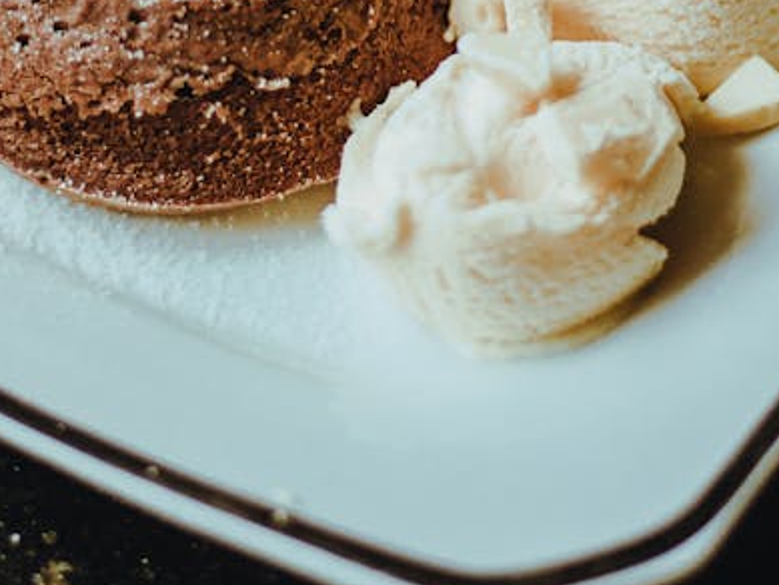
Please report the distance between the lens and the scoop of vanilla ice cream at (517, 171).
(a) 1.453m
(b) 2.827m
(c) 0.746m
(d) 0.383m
d

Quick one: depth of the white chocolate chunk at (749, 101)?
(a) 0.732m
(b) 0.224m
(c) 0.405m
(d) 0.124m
c

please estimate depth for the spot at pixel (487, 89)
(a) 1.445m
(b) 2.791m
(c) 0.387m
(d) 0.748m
c

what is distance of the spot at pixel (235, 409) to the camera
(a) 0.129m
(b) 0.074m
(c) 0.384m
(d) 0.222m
c

